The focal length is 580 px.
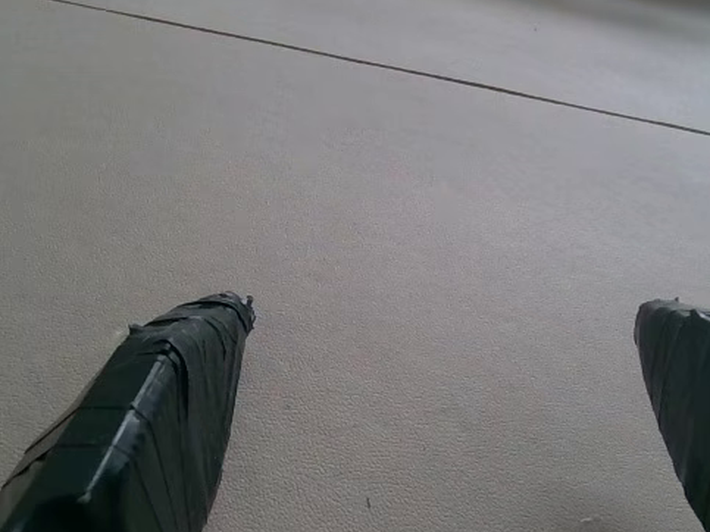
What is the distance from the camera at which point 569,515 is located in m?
0.095

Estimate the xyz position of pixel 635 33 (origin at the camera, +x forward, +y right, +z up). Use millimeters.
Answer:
(253, 126, 105)

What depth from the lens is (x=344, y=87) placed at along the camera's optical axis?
0.601 ft

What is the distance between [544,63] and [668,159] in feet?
0.204

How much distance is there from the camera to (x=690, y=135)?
0.642 feet

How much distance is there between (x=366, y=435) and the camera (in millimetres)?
103

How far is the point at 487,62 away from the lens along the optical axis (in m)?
0.210

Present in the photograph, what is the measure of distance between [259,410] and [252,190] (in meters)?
0.060

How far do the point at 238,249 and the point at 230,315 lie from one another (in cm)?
4.1

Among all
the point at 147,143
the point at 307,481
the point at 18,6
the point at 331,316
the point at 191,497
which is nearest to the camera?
the point at 191,497

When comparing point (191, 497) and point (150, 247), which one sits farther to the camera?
point (150, 247)

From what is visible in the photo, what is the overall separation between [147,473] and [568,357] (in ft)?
0.294

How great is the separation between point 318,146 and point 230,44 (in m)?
0.060

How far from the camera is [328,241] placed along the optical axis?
0.135m

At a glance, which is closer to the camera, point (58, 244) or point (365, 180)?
point (58, 244)

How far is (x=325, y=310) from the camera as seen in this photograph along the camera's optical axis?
121 mm

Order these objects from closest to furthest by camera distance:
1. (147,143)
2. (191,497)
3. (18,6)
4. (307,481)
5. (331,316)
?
(191,497)
(307,481)
(331,316)
(147,143)
(18,6)

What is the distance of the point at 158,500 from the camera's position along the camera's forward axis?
6.3 cm

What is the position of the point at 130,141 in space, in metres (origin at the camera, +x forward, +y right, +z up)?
(0.147, -0.056, 0.031)

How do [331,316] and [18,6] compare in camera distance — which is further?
[18,6]

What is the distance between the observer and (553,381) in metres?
0.116

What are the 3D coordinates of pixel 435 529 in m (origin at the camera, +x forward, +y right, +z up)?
(0.093, 0.013, -0.043)

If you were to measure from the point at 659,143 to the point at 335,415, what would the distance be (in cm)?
15.1
